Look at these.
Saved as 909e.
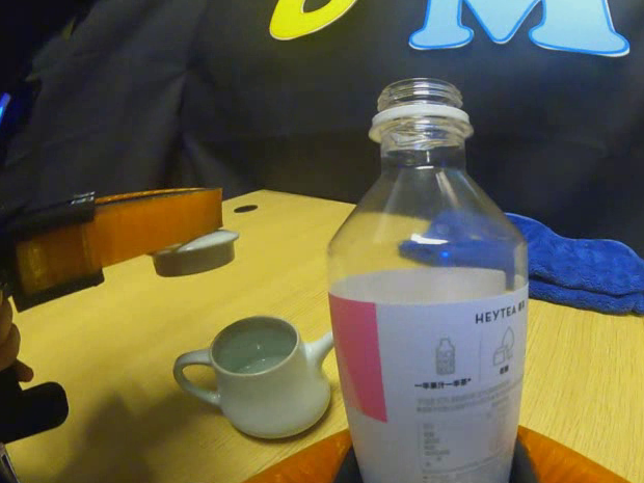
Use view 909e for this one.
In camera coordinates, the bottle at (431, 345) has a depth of 7.3 cm.
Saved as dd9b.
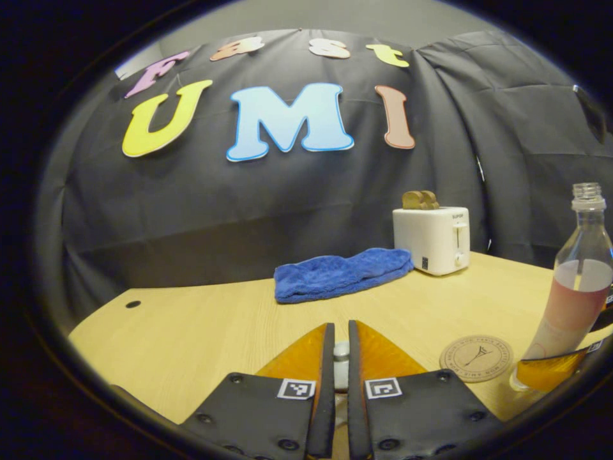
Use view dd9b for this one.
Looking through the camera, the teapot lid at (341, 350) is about 9.3 cm away.
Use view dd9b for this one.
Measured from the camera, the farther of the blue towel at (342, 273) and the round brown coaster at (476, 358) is the blue towel.
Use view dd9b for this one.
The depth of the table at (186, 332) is 30.8 cm.
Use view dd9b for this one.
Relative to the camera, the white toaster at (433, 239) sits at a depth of 42.7 cm.
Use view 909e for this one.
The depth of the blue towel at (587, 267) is 28.4 cm.
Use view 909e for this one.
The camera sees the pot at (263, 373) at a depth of 17.3 cm.
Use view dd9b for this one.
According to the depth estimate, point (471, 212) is 66.5 cm from the camera.
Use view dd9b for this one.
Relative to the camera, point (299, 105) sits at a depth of 57.9 cm.
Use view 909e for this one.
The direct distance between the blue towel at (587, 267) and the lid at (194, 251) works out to 38.1 cm.
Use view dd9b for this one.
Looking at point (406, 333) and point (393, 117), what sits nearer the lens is point (406, 333).
